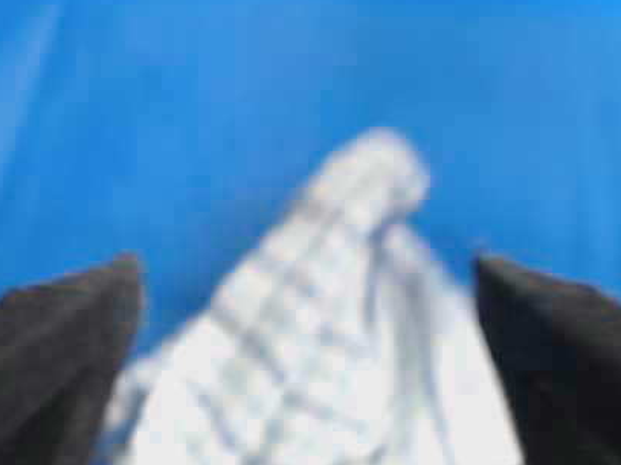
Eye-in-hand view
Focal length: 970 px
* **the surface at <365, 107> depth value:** 46.5 centimetres.
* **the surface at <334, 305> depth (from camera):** 36.0 centimetres.
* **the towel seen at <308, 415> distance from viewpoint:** 34.3 centimetres.
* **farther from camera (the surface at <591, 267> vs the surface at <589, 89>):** The surface at <589, 89>.
